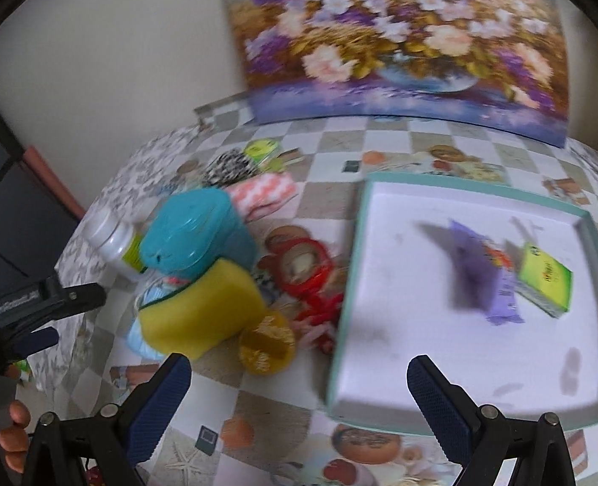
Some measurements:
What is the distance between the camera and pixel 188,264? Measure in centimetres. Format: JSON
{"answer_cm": 18.4}
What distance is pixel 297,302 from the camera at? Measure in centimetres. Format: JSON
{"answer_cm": 22.8}
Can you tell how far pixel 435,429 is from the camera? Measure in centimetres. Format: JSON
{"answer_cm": 6.6}
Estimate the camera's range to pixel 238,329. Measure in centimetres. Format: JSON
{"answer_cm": 20.9}
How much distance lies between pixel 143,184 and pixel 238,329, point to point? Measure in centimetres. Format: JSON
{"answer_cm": 44.0}
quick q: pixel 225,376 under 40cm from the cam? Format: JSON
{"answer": true}
